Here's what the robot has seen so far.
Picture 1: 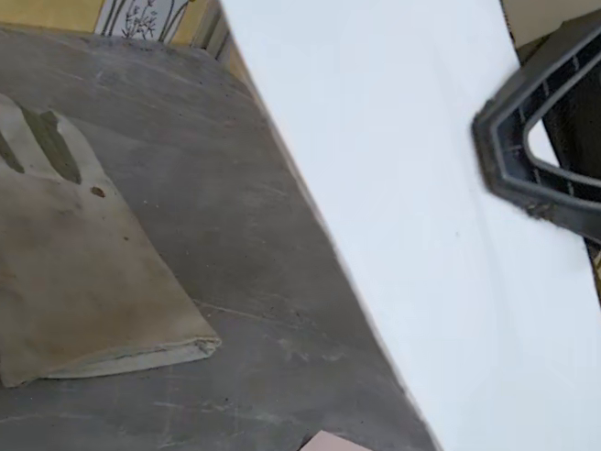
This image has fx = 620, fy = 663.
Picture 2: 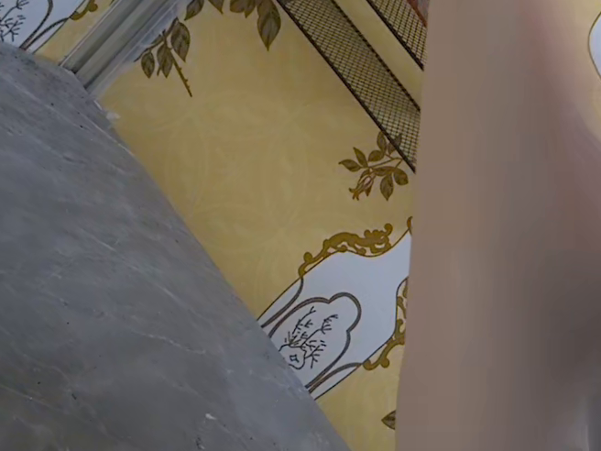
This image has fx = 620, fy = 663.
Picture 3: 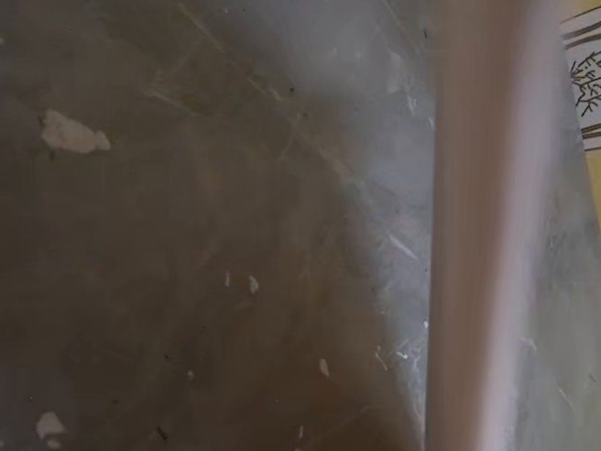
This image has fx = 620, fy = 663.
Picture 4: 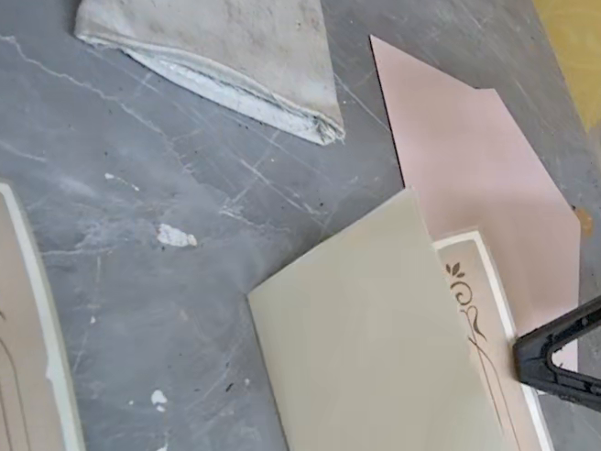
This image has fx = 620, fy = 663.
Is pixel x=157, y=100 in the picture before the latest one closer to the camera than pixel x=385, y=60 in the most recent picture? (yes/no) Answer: Yes.
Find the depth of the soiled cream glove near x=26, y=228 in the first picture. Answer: 415 millimeters.
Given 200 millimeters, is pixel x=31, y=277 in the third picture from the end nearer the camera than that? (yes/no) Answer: No.
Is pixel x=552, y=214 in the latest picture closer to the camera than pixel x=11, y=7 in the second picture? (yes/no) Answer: Yes.
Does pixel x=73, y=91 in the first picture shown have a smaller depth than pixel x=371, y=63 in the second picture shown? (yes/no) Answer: Yes.
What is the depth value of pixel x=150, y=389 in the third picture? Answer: 149 millimeters.
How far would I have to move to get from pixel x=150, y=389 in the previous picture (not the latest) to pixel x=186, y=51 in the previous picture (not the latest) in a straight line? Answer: 85 millimeters.
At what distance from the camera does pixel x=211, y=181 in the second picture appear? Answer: 824 millimeters.
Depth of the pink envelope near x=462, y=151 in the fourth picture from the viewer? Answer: 413 millimeters.
